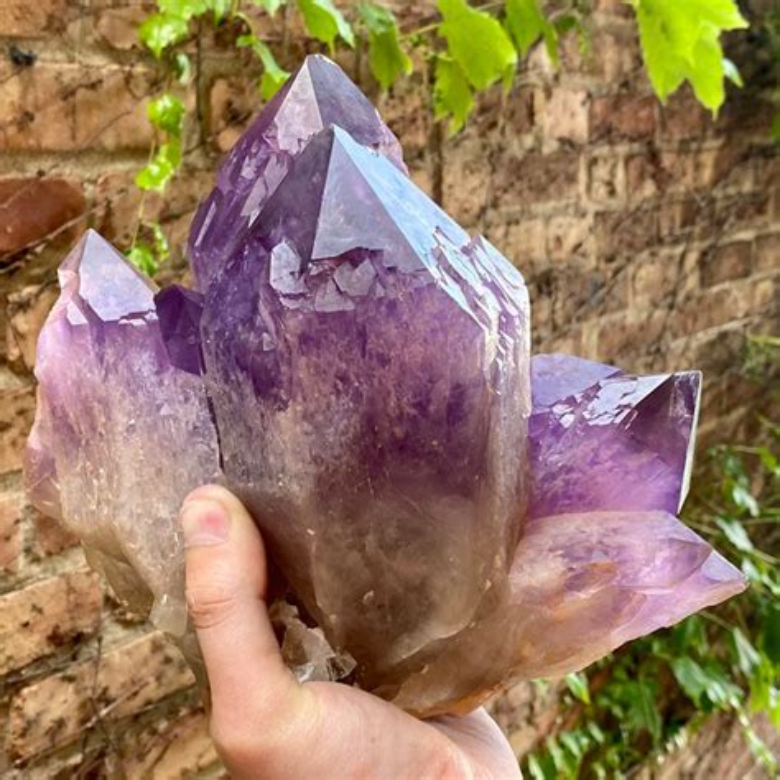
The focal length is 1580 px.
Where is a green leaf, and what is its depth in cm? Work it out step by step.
Pixel: (451, 94)
Opposite edges: (445, 58), (456, 132)
Size in the image = √((456 - 445)² + (132 - 58)²) = 75 px
Real size ≈ 5.3 cm
Distance from the camera = focal length · real size / size in the image = 1580 · 5.3 / 75 = 111.7 cm
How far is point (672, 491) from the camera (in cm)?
61.1
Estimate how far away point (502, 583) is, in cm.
58.0
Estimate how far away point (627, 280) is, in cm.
155.9
